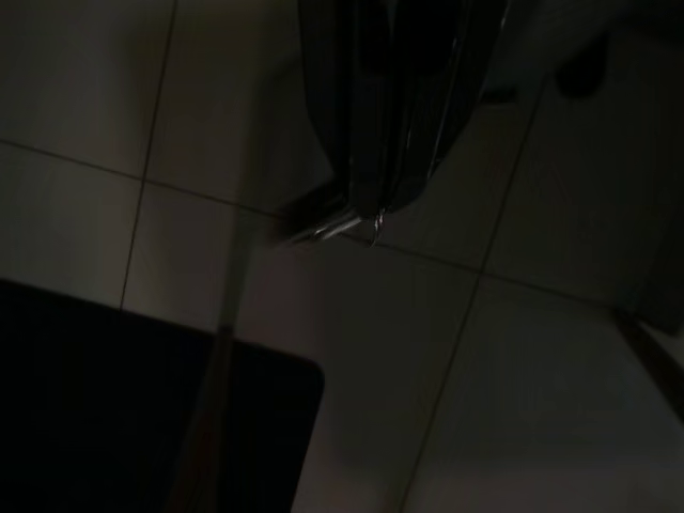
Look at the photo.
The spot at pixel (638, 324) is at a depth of 75.4cm.
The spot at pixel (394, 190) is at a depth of 9.1cm.
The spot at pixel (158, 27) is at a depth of 69.3cm.
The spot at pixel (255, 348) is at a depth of 80.0cm.
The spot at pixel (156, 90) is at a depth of 71.8cm.
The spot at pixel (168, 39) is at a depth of 69.6cm.
